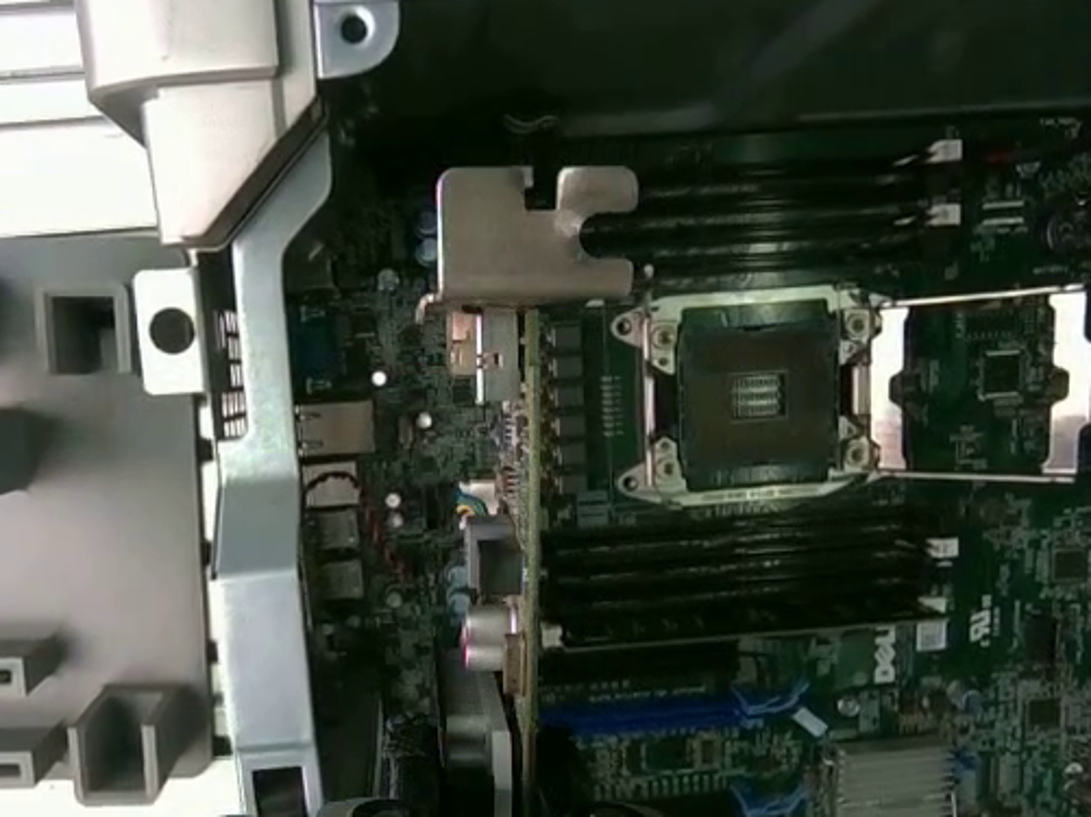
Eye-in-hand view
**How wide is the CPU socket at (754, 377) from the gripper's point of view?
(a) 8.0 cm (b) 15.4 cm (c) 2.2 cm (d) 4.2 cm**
(a)

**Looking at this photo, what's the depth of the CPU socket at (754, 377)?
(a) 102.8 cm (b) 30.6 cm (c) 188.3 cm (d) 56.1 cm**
(b)

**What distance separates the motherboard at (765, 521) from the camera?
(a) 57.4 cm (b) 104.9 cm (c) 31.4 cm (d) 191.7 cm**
(c)

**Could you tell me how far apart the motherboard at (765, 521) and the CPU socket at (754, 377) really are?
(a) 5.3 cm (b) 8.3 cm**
(a)

